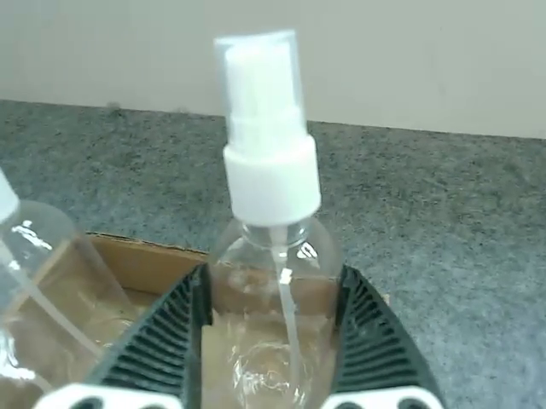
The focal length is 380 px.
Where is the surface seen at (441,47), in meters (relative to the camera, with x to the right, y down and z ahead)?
(0.102, -0.102, 0.250)

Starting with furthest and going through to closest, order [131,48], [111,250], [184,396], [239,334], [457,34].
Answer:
1. [131,48]
2. [457,34]
3. [111,250]
4. [239,334]
5. [184,396]

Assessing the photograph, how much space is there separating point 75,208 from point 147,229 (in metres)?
0.06

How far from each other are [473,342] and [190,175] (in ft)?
0.65

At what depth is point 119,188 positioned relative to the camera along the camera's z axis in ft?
0.87

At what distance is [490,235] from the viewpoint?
22.3cm

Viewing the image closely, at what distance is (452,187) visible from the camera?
0.25 metres

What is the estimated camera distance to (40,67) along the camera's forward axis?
1.055 ft

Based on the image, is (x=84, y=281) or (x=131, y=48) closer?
(x=84, y=281)

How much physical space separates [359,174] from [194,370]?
0.661ft

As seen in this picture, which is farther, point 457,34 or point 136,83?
point 136,83

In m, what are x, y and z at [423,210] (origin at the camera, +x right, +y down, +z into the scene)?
(0.087, 0.004, 0.238)

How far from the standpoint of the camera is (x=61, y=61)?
12.34 inches

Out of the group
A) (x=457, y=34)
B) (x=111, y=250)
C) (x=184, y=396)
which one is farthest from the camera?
(x=457, y=34)

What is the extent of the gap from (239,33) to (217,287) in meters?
0.21

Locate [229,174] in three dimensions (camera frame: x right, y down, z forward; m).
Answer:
(-0.013, -0.007, 0.091)

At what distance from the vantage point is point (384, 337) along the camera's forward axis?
0.09m

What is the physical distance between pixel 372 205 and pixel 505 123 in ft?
0.41

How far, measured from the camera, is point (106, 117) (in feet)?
1.07

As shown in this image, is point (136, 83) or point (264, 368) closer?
point (264, 368)

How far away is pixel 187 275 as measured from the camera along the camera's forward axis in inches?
4.38

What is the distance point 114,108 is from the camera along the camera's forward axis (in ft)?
1.09

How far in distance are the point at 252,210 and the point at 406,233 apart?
159 mm
